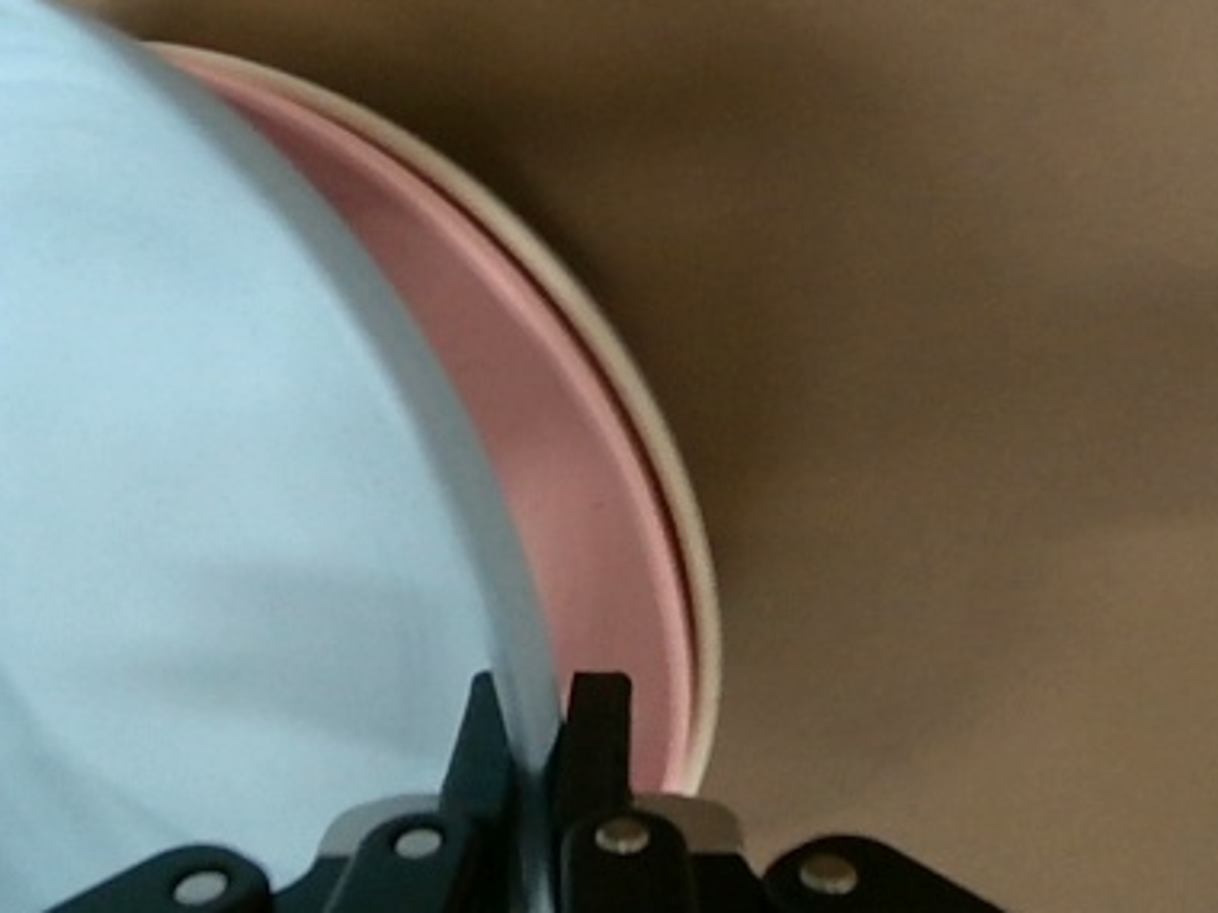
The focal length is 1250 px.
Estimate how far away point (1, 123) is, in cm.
18.3
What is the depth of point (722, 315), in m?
0.208
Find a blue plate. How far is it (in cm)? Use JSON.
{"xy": [46, 478], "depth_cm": 20.9}
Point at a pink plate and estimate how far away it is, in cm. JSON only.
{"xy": [530, 446], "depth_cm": 19.6}
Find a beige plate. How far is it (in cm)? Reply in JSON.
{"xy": [677, 514], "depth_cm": 19.7}
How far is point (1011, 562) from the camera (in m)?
0.210
